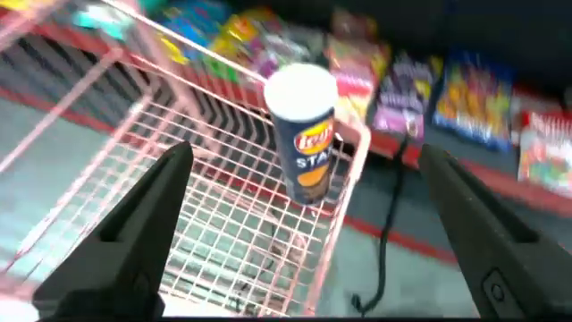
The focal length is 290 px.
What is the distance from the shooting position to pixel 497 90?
683 millimetres

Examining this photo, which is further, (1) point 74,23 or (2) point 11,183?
(2) point 11,183

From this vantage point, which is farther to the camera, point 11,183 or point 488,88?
point 11,183

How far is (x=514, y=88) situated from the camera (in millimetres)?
725

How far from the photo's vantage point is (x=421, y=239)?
0.97 meters

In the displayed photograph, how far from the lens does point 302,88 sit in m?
0.29

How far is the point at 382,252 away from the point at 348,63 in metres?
0.63

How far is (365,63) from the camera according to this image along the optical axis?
0.70 metres

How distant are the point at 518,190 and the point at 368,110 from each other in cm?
35.7

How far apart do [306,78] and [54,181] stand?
3.971ft

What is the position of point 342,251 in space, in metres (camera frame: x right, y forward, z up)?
(0.194, 1.031, -0.301)

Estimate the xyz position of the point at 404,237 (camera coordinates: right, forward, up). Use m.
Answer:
(0.389, 0.971, -0.235)

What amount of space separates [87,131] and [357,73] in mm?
1096

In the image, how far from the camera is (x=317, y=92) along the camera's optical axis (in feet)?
0.94

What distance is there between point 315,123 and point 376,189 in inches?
31.86

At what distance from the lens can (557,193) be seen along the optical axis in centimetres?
60.2

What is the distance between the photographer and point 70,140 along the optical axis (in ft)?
3.75

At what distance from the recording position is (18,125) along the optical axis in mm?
1167

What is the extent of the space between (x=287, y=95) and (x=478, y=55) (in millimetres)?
668

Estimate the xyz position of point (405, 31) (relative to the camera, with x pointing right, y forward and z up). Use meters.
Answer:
(0.293, 0.722, 0.338)
